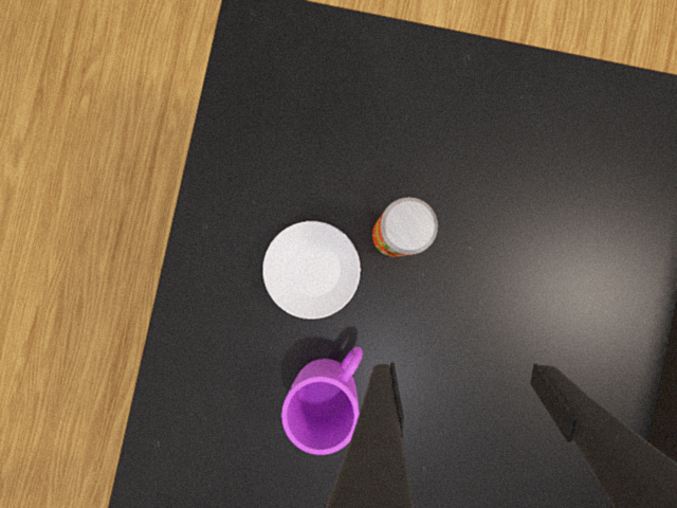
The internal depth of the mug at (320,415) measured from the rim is 86 millimeters.
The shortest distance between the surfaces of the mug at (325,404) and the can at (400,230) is 110 millimeters.
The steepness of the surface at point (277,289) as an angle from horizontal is 51°.
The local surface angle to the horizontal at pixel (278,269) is 47°.
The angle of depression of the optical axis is 88°.
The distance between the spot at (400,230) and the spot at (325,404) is 254 millimeters.
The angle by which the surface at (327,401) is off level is 0°.
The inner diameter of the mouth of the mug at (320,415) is 69 millimeters.
